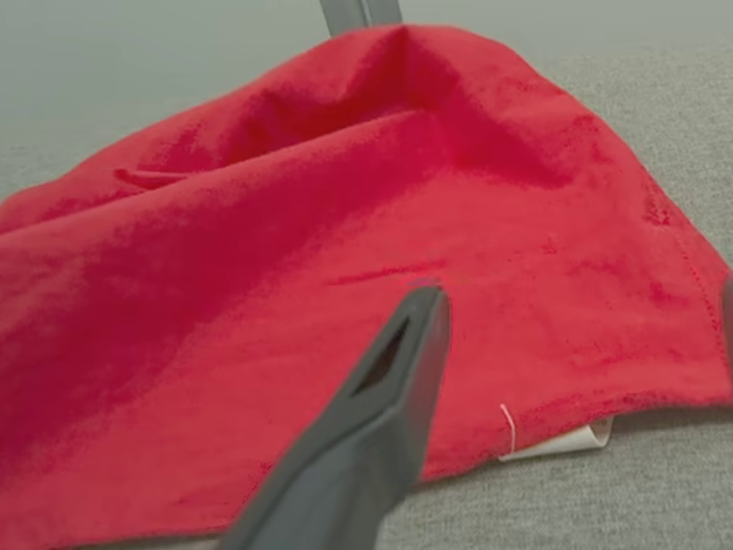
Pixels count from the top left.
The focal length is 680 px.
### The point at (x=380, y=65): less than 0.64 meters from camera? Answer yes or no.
yes

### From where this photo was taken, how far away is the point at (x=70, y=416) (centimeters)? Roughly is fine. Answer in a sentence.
From the lens, the point at (x=70, y=416) is about 22 centimeters away.

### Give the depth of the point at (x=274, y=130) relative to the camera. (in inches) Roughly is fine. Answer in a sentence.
In this image, the depth of the point at (x=274, y=130) is roughly 12 inches.

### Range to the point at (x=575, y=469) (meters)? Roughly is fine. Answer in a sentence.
From the lens, the point at (x=575, y=469) is about 0.17 meters away.

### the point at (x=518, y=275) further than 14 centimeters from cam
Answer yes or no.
yes

